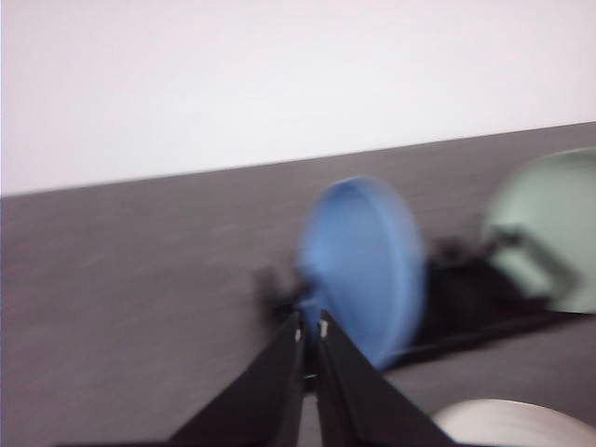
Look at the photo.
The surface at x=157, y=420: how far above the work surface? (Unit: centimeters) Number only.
0.0
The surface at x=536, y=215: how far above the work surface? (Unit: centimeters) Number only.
7.8
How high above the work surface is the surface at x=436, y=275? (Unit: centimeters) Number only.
2.3
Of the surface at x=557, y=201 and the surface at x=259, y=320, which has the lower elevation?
surface at x=259, y=320
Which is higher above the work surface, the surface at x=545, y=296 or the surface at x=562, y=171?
surface at x=562, y=171
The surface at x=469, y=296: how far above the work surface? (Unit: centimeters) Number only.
2.0
